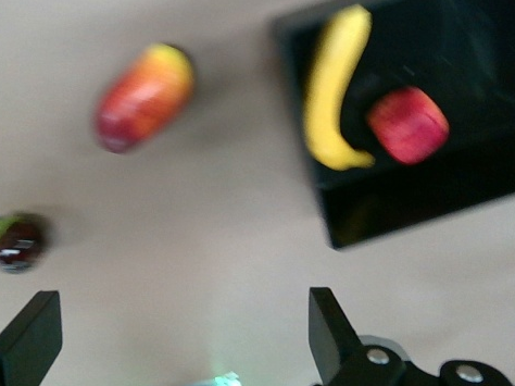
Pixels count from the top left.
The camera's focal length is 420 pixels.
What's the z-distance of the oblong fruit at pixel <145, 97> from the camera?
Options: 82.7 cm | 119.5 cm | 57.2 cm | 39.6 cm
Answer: 39.6 cm
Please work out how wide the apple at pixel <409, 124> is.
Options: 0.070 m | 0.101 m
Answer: 0.070 m
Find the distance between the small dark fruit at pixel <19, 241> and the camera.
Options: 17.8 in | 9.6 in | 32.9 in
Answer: 17.8 in
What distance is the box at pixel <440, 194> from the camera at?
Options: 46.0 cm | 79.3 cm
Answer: 46.0 cm
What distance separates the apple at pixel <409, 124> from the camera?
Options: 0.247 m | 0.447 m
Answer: 0.447 m
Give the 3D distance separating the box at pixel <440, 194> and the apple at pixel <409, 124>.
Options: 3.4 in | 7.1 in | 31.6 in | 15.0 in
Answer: 3.4 in
